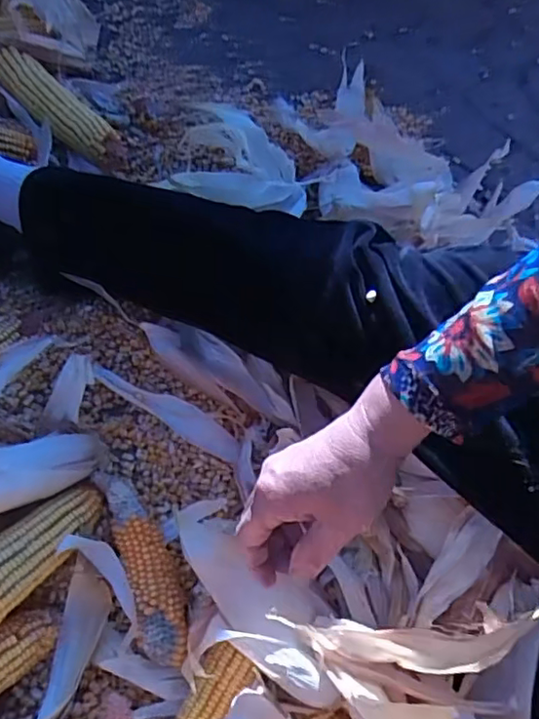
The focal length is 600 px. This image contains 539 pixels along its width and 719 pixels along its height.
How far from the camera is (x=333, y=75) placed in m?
0.968

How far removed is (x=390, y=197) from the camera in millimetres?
673

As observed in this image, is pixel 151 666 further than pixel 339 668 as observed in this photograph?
Yes

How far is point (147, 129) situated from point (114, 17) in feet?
1.091

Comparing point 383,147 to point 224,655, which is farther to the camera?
point 383,147

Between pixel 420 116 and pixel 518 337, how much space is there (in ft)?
2.433

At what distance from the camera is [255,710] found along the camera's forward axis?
44.0 cm

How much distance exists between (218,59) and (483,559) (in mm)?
839

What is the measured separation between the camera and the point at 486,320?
1.111ft

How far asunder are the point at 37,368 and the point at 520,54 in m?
0.965

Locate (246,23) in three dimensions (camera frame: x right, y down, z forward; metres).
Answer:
(-0.043, -0.563, 1.028)

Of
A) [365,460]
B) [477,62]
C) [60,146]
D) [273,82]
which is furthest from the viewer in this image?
[477,62]

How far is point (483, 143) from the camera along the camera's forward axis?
0.955m

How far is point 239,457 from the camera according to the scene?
23.12 inches

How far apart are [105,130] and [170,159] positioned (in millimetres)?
106

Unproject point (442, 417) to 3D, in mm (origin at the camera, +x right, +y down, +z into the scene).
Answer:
(98, 34, 351)

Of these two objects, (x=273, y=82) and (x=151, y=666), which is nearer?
(x=151, y=666)

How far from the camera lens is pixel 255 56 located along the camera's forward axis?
3.241 feet

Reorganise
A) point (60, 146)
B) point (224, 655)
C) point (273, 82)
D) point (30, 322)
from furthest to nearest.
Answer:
point (273, 82) → point (60, 146) → point (30, 322) → point (224, 655)

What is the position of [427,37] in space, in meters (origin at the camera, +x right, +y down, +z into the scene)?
(0.263, -0.544, 1.065)

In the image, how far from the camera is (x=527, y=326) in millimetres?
329

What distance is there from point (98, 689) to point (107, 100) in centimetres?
74.2

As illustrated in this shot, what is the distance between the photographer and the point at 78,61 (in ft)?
2.835
